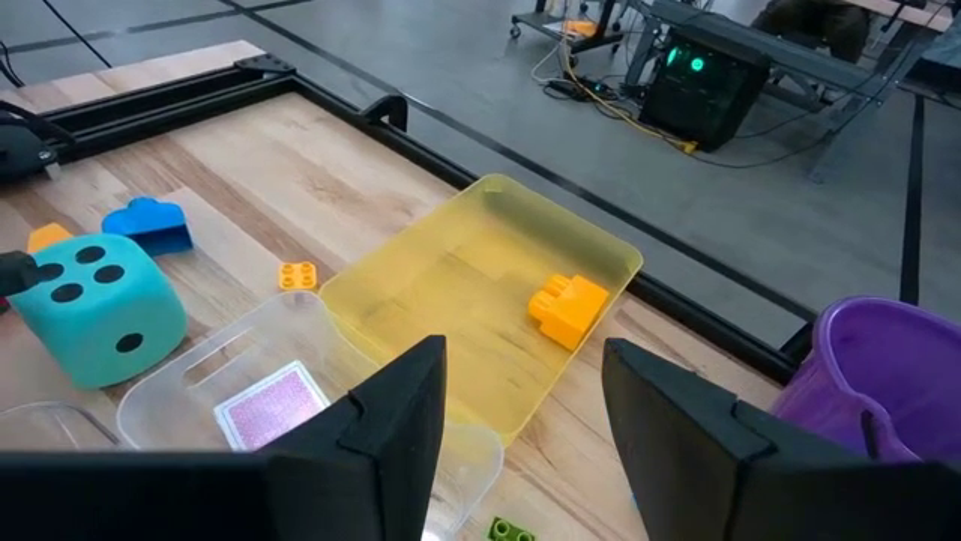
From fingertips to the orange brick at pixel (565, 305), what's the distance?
Roughly 35.3 cm.
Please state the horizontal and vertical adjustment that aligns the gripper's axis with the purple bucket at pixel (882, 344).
Right: 31.3 cm, down: 13.7 cm.
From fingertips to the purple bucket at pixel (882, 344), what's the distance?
Roughly 42.4 cm.
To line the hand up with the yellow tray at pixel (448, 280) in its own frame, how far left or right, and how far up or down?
Left: 4.5 cm, down: 12.6 cm.
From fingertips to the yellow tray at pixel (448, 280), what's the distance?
Roughly 38.9 cm.
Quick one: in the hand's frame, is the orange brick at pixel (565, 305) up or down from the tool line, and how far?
Down: 13.3 cm.
